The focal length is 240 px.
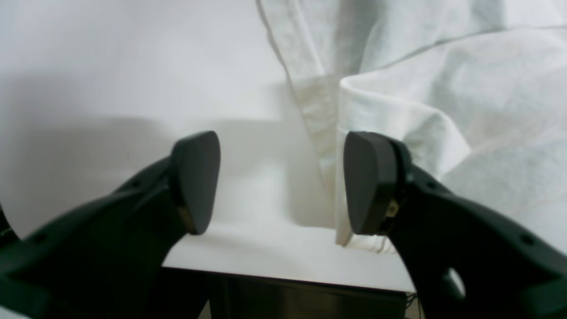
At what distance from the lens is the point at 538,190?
12.9 centimetres

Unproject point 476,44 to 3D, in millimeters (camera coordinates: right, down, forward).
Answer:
(95, -59, 119)

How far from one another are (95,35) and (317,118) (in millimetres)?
173

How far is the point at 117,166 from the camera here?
20.1 centimetres

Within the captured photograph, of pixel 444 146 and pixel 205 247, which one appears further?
pixel 205 247

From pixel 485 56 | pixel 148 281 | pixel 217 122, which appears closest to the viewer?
pixel 148 281

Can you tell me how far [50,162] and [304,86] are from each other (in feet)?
0.812

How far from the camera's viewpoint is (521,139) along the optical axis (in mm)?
125

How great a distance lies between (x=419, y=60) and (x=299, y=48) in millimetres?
65

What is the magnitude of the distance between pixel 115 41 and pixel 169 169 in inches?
5.93

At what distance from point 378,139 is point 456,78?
0.080m

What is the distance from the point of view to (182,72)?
162 mm

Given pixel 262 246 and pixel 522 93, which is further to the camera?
pixel 262 246

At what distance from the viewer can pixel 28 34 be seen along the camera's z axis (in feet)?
0.614

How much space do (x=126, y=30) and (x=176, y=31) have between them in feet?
0.136

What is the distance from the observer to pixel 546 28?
11.1 cm

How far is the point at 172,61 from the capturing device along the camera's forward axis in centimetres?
16.2

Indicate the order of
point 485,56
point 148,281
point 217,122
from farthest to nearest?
point 217,122 → point 485,56 → point 148,281

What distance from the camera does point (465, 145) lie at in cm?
13.1

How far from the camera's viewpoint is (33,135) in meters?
0.217

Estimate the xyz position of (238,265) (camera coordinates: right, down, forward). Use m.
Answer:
(-0.041, 0.085, 0.198)

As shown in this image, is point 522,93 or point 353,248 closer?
point 522,93

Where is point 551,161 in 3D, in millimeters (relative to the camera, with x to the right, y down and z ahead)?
(139, -1, 124)
